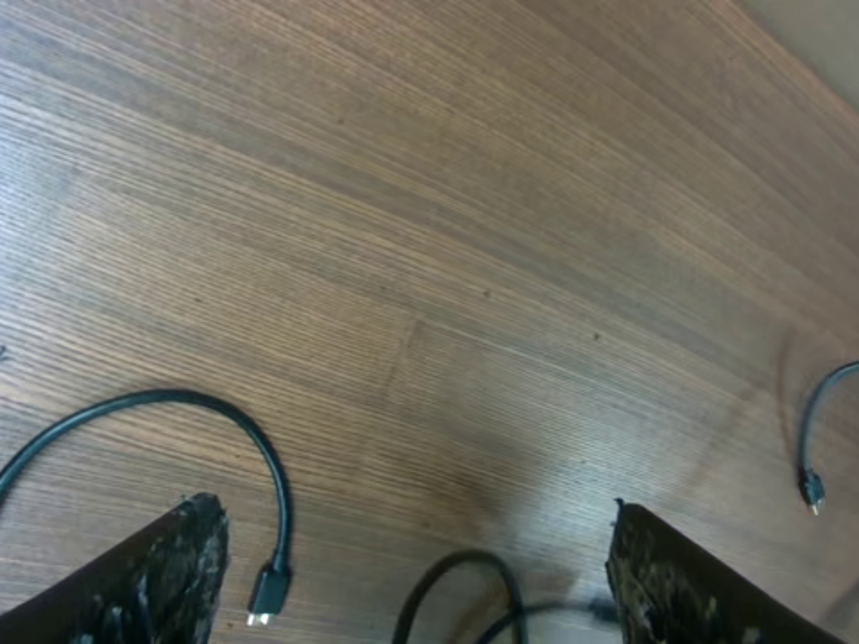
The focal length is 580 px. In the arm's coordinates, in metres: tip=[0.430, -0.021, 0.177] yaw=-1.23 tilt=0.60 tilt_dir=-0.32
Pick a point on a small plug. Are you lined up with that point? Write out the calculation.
Small plug: pixel (809, 480)
Spot straight below the gripper: (265, 397)
Error right in the picture ≈ 0.395 m
Error up in the picture ≈ -0.079 m
Picture right, in the arm's axes = (cos(yaw), sin(yaw)) = (cos(-1.23), sin(-1.23)) = (0.334, -0.942)
Picture up, in the arm's axes = (-sin(yaw), cos(yaw)) = (0.942, 0.334)
Move = error right × picture right + error up × picture up = 0.395 × (0.334, -0.942) + (-0.079) × (0.942, 0.334) = (0.058, -0.398) m
Target = tip + move = (0.430, -0.021) + (0.058, -0.398) = (0.488, -0.419) m
Length of the move = √(0.058² + (-0.398)²) = 0.402 m
Lined up (within 0.02 m)? 0.402 ≥ 0.02, so no
